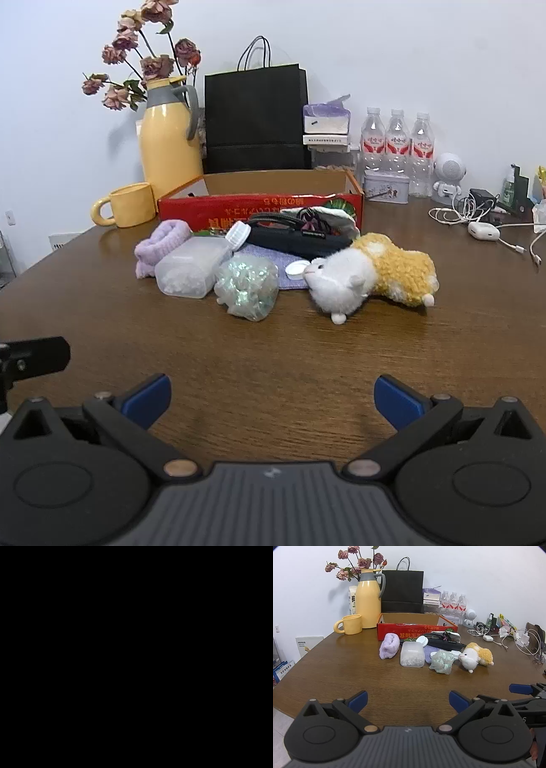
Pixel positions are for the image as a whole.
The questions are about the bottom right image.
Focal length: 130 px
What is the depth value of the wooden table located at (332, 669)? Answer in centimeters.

31.9 cm

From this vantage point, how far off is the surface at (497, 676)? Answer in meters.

0.332 m

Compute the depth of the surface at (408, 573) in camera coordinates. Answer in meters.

0.616 m

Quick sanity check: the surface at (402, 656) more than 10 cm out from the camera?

yes

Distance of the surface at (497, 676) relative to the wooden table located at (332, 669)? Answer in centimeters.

50.2 cm

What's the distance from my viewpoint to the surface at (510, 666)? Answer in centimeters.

38.8 cm

